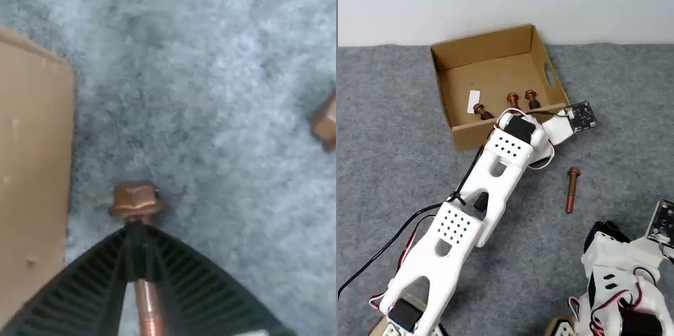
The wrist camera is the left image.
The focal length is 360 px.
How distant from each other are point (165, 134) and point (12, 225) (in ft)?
0.179

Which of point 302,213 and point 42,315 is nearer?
point 42,315

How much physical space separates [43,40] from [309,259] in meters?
0.115

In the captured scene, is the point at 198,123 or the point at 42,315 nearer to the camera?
the point at 42,315

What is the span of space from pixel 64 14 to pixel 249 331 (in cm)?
11.1

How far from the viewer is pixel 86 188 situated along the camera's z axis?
0.129 metres

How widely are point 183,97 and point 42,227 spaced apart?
0.063m

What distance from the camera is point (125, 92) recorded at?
122 mm

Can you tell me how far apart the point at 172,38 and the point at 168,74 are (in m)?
0.011

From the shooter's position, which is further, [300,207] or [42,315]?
[300,207]

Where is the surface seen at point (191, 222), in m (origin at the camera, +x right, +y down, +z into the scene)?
(0.008, 0.019, 0.123)

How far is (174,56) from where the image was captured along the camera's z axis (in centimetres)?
11.7

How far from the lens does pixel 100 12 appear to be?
0.393ft

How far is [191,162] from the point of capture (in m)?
0.121

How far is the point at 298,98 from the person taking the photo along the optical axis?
11.1 centimetres

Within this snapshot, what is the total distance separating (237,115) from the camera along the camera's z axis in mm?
116

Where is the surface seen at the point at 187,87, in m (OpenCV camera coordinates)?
(0.006, -0.026, 0.118)

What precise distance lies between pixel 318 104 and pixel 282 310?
0.221 ft

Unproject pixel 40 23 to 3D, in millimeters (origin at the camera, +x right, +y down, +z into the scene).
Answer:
(-44, -50, 124)

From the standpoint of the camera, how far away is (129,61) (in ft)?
0.394

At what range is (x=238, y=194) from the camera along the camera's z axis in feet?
0.390
